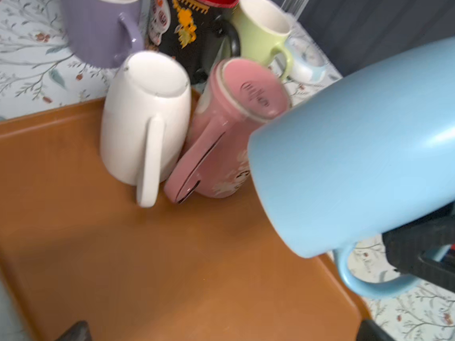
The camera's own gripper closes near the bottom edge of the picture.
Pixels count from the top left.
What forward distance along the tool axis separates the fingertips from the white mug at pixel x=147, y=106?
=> ~15.3 centimeters
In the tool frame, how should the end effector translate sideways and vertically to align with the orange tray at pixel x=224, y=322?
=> Right 0.3 centimeters / down 12.9 centimeters
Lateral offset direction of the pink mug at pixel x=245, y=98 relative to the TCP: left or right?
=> Right
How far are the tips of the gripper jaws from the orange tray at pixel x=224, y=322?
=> ~16.6 centimeters
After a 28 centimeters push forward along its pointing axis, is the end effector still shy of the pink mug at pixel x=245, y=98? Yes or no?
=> No
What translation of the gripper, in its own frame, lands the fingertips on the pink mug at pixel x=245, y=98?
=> Right 2.2 centimeters / up 4.5 centimeters / forward 18.0 centimeters
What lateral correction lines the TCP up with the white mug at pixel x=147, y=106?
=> Left 5.7 centimeters
